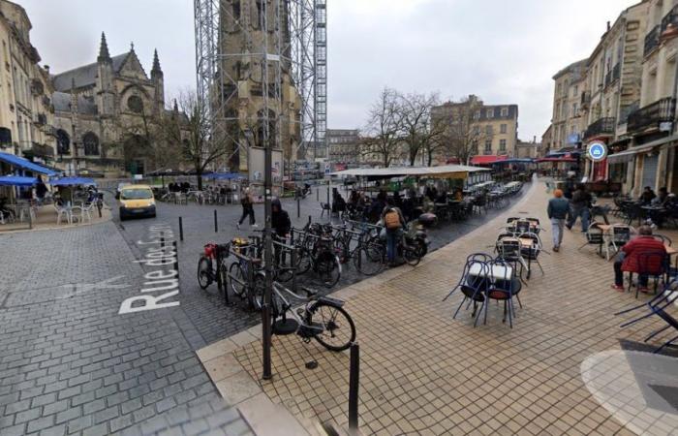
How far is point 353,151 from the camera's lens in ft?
105

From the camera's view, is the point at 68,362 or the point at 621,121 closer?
the point at 68,362

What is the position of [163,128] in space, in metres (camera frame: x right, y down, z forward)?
(-16.24, -8.27, 33.31)

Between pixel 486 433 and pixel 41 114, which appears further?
pixel 41 114

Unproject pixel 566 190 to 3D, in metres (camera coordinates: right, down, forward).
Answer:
(9.54, -1.16, 15.15)

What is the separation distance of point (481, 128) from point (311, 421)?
70.0m

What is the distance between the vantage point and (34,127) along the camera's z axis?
28.3m

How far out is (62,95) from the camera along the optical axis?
53.7 metres

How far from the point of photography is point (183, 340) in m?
4.78

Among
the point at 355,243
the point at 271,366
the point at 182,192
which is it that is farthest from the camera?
the point at 182,192

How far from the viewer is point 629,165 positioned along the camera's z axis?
2081 cm

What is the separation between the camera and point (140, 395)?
362cm

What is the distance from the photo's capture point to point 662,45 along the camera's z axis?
620 inches

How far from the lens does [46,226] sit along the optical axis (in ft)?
48.1

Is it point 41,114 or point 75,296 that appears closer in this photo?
point 75,296

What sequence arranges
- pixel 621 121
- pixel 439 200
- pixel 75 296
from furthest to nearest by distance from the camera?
pixel 621 121
pixel 439 200
pixel 75 296

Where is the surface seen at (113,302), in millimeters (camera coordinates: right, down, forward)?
(-3875, 1458, 6207)

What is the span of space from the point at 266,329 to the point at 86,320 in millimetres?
3519

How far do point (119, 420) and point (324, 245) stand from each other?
480 centimetres

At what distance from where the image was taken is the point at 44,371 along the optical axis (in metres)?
4.06

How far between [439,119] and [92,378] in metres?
27.5

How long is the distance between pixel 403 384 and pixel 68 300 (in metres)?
6.00

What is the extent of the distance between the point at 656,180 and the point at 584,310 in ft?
50.8
